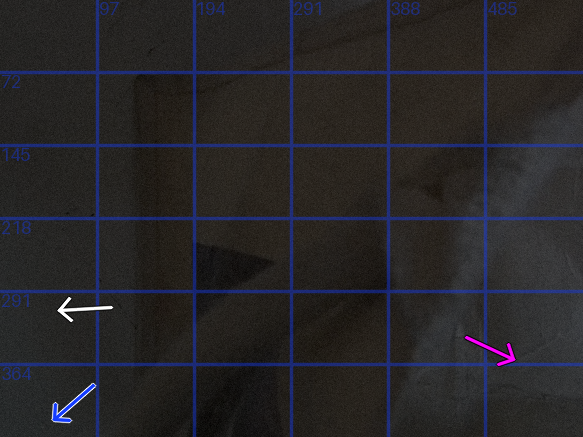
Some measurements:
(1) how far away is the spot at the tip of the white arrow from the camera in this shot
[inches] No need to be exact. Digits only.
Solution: 11
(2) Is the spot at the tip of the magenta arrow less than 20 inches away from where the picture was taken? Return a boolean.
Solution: True
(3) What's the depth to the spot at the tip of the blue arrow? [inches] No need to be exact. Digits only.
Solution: 10
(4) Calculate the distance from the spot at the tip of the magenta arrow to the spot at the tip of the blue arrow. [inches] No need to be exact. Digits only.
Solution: 10
